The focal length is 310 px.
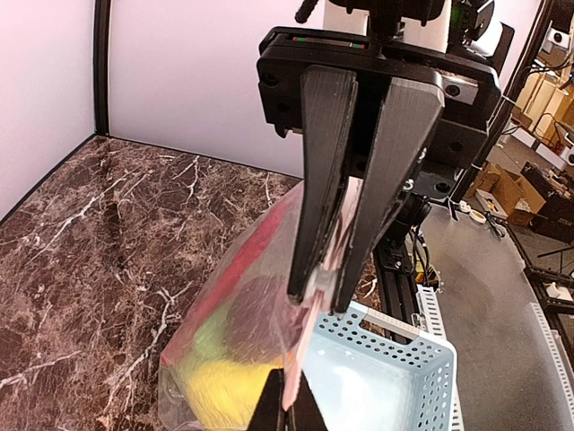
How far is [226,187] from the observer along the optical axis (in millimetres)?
640

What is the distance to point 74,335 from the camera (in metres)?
0.325

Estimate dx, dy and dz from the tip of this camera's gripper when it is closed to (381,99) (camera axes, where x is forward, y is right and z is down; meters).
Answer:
(0.010, 0.035, -0.097)

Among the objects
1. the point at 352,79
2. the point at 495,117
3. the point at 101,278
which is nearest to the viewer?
the point at 352,79

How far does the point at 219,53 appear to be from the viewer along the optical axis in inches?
24.29

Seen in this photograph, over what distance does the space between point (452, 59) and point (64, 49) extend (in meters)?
0.731

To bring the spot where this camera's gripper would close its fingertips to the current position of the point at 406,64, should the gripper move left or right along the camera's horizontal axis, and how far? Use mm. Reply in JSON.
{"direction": "right", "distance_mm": 43}

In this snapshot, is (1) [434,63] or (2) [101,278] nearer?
(1) [434,63]

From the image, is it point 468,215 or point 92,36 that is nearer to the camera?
point 92,36

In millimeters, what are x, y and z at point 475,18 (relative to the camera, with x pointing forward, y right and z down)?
(150, 135, -136)

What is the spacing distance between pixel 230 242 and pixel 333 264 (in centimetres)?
44.0

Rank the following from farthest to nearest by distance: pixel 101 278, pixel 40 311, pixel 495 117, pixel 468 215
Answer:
1. pixel 468 215
2. pixel 495 117
3. pixel 101 278
4. pixel 40 311

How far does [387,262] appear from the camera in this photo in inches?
22.12

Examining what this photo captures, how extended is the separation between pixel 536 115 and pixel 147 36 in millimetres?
4578

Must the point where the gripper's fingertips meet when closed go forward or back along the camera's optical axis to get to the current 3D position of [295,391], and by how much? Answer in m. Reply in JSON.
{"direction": "back", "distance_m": 0.019}

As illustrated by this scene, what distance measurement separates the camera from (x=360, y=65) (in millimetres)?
97

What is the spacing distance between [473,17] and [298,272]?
0.206 m

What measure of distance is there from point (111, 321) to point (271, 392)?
375 millimetres

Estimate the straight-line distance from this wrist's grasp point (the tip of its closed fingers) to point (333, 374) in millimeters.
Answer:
332

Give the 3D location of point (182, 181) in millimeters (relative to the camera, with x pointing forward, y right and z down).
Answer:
(621, -203, -73)

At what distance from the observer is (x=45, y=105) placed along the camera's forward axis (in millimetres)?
491

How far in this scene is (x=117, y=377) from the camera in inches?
12.01

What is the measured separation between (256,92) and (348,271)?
2.150ft

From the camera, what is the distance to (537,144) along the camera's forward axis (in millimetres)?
582

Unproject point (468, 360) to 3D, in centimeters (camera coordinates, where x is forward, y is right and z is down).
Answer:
(42.4, 32.8, 24.9)

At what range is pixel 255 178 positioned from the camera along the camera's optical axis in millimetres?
690

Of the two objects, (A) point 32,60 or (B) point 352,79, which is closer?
(B) point 352,79
